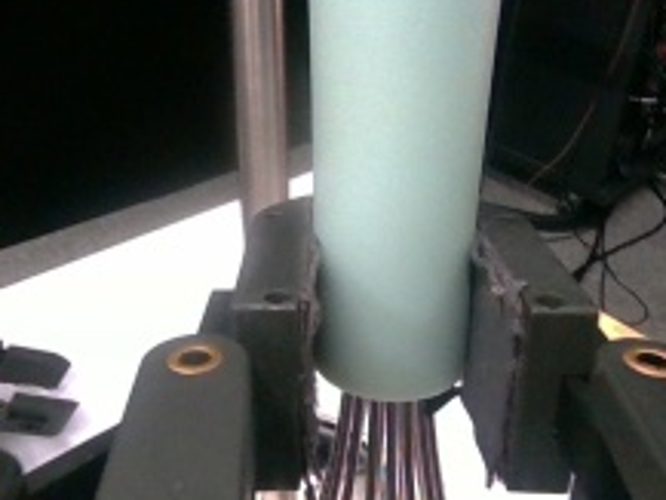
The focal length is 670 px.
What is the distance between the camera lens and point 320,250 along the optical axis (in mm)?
92

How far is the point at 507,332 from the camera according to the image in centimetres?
7.8

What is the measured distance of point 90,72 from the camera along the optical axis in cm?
134.3

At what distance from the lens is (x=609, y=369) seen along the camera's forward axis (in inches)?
2.80

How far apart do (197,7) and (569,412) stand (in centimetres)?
149.4

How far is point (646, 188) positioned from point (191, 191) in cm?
125.9

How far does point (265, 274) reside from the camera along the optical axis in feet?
0.272

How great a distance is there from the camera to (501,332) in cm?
8.1

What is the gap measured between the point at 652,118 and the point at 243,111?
175.0cm

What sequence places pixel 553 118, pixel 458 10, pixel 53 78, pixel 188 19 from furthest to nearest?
pixel 553 118, pixel 188 19, pixel 53 78, pixel 458 10

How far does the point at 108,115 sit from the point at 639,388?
1475 millimetres

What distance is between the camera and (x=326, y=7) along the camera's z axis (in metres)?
0.080

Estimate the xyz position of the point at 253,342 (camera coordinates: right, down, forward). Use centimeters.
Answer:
(-0.9, 1.0, 7.7)

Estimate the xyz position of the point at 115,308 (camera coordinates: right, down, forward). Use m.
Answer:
(-0.166, 0.044, 0.506)

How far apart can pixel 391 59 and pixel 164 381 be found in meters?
0.044

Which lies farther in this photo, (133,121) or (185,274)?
(133,121)

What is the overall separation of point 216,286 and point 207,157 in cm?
115.5

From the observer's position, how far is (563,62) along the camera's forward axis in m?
1.519

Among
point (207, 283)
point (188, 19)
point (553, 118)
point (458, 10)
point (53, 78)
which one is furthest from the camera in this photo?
point (553, 118)

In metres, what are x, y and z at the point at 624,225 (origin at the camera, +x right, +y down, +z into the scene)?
(0.755, -0.065, 1.742)

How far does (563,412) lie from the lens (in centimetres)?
7.6

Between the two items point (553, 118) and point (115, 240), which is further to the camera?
point (553, 118)

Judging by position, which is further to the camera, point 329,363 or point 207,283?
point 207,283
